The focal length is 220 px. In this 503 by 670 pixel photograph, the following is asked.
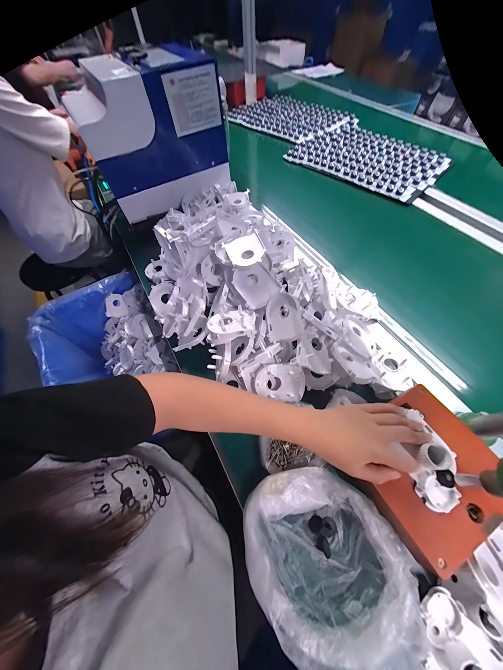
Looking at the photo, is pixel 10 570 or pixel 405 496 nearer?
pixel 10 570

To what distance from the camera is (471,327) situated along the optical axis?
2.809ft

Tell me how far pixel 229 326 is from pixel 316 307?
18.4 centimetres

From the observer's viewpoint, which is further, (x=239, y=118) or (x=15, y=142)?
(x=239, y=118)

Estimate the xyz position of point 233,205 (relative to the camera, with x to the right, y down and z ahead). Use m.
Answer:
(-0.048, -0.348, 0.600)

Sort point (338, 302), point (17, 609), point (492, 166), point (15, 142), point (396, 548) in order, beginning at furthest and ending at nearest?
point (492, 166) > point (15, 142) > point (338, 302) > point (396, 548) > point (17, 609)

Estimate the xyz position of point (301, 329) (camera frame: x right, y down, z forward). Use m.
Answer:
(0.081, -0.008, 0.365)

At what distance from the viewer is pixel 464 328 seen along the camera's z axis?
2.839 ft

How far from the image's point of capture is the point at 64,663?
0.14m

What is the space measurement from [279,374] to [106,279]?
67.3cm

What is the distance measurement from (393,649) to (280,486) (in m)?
0.17

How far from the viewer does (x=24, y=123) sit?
0.57 m

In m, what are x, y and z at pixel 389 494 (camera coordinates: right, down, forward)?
(0.166, 0.193, 0.269)

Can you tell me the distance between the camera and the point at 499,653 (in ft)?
0.76

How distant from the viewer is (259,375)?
36.5 cm

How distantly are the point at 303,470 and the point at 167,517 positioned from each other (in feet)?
0.57

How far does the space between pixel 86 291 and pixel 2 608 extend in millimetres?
739

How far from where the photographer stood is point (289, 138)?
84.4 cm

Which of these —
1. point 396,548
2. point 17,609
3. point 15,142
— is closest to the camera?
point 17,609

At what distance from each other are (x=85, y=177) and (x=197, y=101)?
31.7cm

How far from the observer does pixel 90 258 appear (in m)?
0.96

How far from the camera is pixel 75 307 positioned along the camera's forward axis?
0.70 meters

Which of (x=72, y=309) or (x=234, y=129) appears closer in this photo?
(x=72, y=309)
